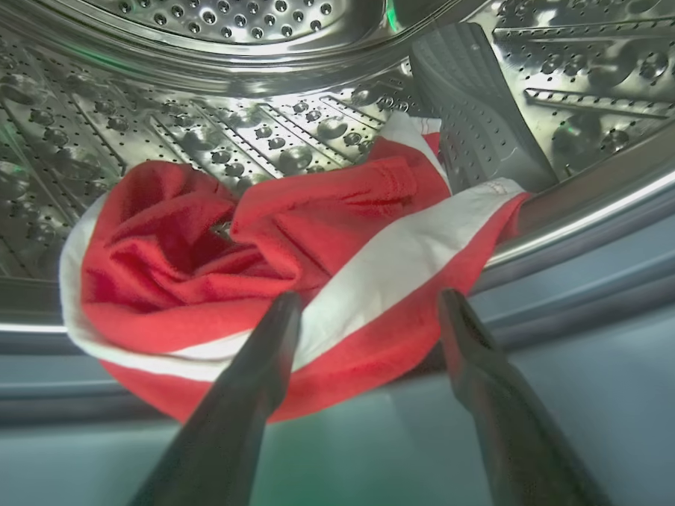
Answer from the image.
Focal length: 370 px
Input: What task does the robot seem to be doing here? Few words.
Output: Loading or unloading laundry
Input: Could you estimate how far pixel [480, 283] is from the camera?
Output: 12.9 cm
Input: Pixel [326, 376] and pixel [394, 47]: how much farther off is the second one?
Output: 23.9 cm
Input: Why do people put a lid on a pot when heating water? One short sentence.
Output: A lid traps heat so the water boils faster.
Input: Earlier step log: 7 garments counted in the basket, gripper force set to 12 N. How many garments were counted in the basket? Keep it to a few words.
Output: 7 garments
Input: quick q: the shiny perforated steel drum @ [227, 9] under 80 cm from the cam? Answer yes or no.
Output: yes
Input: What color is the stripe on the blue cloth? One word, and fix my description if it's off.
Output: White, but the cloth is red.
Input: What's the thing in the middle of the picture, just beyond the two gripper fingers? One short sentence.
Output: It's a crumpled piece of red and white fabric.
